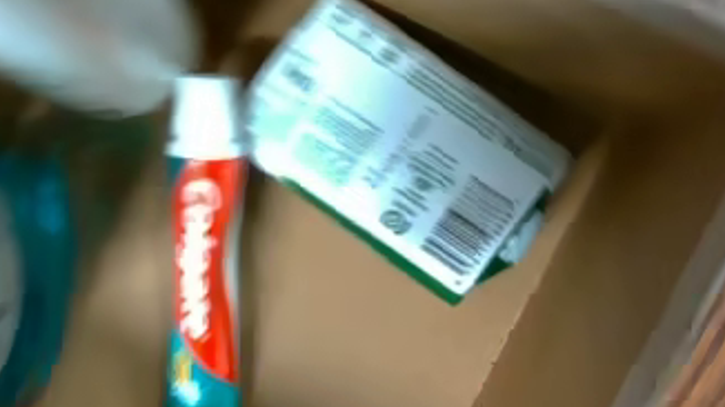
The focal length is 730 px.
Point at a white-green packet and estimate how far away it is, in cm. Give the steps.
Pixel: (410, 161)
Edges: (269, 56), (529, 239)
Size in pixels = sqrt((529 - 269)**2 + (239 - 56)**2) = 318 px
Real size ~ 9.3 cm
Distance = focal length * real size / size in pixels = 730 * 9.3 / 318 = 21.3 cm
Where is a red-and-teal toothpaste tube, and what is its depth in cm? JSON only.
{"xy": [199, 330], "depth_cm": 21.8}
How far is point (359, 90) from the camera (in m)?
0.210
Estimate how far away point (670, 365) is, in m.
0.128
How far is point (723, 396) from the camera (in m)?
0.221
